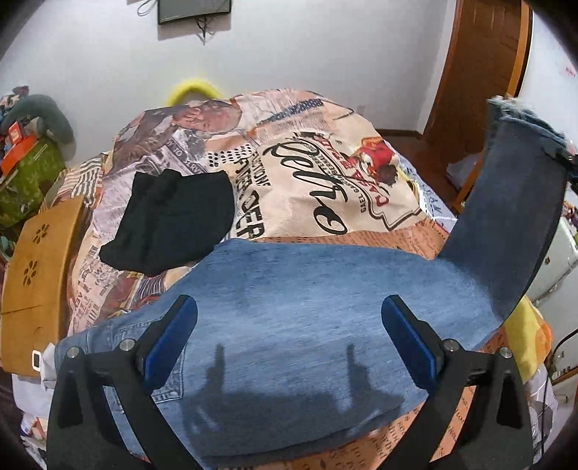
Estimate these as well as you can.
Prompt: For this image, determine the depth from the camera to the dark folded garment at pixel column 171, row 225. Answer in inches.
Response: 15.0 inches.

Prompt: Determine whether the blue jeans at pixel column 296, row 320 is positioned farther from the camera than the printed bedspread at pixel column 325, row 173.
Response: No.

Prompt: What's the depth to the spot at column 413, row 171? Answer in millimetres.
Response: 504 millimetres.

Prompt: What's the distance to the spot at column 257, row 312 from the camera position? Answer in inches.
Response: 8.0 inches.

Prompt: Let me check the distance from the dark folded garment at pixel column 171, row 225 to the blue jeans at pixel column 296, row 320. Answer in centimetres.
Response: 30.9 centimetres.

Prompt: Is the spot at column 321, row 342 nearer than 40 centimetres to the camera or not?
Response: Yes.

